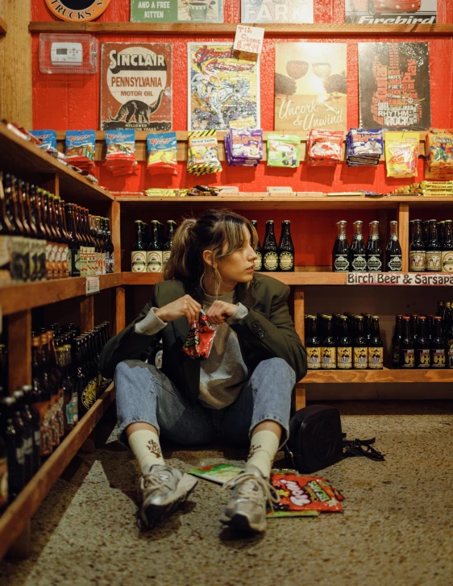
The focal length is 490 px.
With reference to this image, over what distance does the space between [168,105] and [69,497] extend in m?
2.44

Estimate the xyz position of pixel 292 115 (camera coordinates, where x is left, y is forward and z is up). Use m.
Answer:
(-0.43, 3.15, 1.15)

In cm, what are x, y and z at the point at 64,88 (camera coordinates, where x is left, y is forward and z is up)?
(105, 315, 132)

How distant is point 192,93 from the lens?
317 centimetres

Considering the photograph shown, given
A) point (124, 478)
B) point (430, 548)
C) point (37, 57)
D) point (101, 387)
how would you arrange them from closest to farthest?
point (430, 548), point (124, 478), point (101, 387), point (37, 57)

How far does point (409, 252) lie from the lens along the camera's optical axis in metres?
2.86

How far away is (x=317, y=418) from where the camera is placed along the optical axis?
1.97 meters

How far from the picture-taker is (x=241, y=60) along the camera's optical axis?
316 cm

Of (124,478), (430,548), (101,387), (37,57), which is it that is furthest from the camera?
(37,57)

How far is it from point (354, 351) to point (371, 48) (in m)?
1.97

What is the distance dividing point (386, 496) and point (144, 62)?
9.40 ft

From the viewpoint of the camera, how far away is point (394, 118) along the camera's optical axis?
3166mm

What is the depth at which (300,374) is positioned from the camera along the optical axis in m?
2.00

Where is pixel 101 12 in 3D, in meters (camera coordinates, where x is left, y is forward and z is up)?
(0.80, 3.15, 1.81)

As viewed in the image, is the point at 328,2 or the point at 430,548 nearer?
the point at 430,548

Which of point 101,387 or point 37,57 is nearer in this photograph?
point 101,387

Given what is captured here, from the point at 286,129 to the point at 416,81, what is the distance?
0.91 m

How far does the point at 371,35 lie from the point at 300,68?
520mm

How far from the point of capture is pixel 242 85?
3162 mm

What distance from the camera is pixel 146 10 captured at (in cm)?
316

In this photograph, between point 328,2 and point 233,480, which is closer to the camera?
point 233,480

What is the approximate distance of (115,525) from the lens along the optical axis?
1513 mm

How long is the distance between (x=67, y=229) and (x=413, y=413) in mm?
2202
